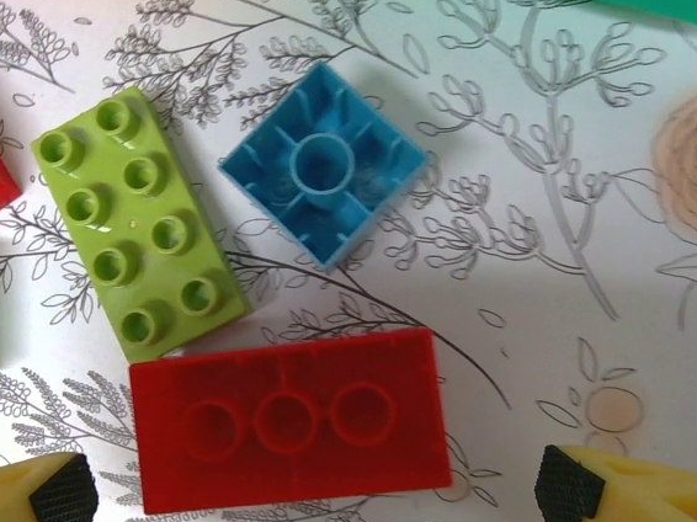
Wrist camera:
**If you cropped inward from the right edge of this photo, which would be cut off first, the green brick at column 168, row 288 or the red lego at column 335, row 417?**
The red lego

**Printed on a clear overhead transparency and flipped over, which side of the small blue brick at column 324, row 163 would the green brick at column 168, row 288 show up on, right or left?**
Right

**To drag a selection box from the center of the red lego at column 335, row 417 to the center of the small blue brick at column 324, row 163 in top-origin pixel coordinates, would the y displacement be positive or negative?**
Negative

